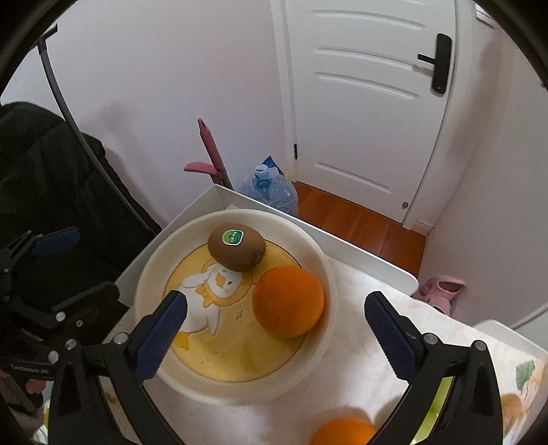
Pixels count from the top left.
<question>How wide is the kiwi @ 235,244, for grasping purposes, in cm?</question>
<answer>5.8</answer>
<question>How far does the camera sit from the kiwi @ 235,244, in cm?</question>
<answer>19.5</answer>
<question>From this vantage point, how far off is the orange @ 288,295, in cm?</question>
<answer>15.1</answer>
